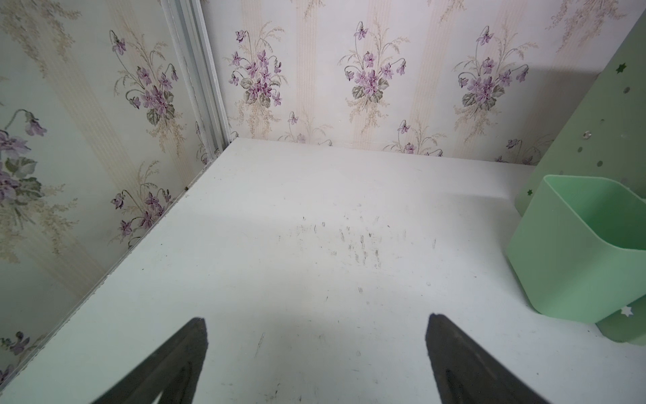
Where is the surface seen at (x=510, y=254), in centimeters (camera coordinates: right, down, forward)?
(22.4, 6.0, 26.6)

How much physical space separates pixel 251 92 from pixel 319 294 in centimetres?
41.7

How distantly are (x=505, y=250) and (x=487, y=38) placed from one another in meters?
0.337

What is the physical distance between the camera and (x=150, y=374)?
65 mm

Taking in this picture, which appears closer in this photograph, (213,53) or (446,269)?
(446,269)

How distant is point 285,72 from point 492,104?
403mm

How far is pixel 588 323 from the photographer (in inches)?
8.64

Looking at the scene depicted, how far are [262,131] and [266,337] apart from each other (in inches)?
16.20

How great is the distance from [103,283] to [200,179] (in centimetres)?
18.4

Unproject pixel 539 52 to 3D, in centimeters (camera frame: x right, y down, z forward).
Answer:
(37.6, -23.5, 38.6)

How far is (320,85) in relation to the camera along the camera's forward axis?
458 mm

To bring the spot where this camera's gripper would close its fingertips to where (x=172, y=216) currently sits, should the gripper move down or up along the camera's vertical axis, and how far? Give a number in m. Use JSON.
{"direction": "up", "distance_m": 0.028}

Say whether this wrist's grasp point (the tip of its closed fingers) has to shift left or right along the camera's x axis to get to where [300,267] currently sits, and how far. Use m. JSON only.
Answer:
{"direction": "left", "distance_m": 0.022}

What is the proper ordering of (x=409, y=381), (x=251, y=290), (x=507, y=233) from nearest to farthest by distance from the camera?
1. (x=409, y=381)
2. (x=251, y=290)
3. (x=507, y=233)

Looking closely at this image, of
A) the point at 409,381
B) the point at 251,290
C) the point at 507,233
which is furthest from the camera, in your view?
the point at 507,233

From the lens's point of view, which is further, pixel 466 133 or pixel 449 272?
pixel 466 133

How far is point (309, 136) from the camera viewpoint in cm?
50.6

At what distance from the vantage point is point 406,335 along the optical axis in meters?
0.211

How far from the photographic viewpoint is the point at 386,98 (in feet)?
1.484

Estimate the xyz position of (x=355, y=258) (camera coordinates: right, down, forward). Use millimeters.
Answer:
(44, 67, 273)

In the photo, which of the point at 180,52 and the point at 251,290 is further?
the point at 180,52

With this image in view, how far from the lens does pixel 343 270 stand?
0.262 metres

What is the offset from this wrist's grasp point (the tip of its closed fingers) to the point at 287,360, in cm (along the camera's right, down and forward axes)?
(-2.7, 7.9, 10.0)

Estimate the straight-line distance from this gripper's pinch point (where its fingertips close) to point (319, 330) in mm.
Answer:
135

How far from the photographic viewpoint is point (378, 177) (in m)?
0.399

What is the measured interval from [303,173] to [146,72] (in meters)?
0.279

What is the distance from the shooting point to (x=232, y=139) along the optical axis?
53.0 centimetres
